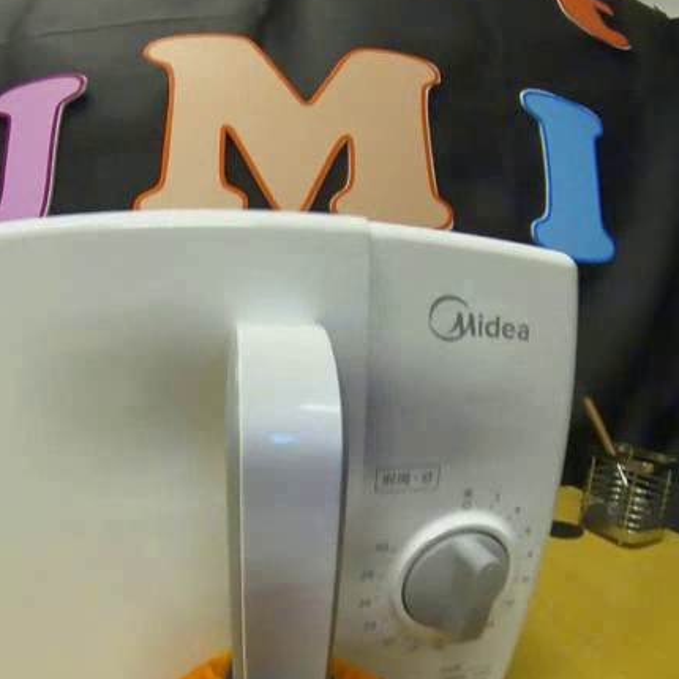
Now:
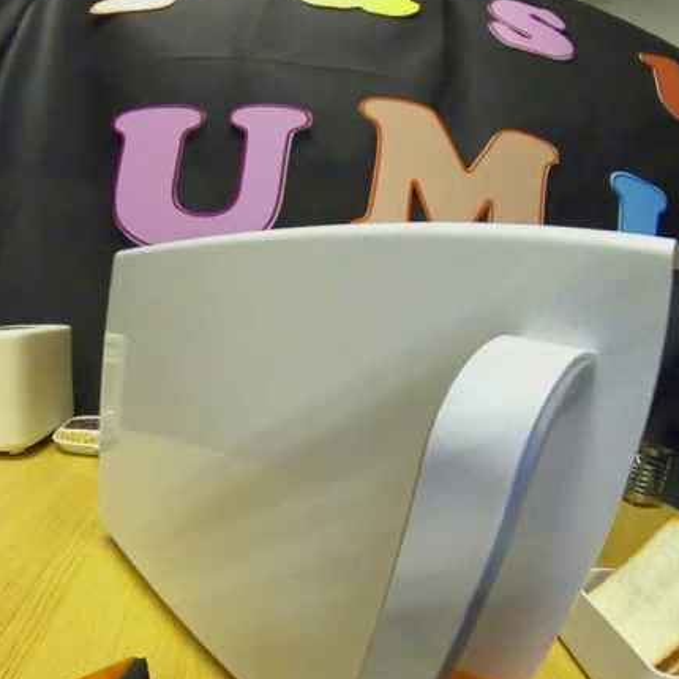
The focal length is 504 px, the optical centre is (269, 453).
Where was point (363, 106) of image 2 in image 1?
[150, 51]
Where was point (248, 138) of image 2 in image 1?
[12, 124]
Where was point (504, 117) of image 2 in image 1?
[359, 38]
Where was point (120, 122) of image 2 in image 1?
out of view
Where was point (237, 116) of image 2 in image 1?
[0, 102]
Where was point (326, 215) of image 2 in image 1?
[108, 196]
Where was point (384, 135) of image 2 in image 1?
[177, 79]
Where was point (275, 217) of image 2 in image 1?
[46, 208]
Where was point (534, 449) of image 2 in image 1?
moved
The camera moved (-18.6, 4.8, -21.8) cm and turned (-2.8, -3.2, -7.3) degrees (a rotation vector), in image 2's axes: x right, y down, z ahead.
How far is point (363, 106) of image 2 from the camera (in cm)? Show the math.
In image 1: (150, 51)
Lens distortion: too large to triangulate
Depth ≈ 58.5 cm
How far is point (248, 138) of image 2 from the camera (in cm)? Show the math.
In image 1: (12, 124)
Lens distortion: too large to triangulate
Depth ≈ 62.5 cm
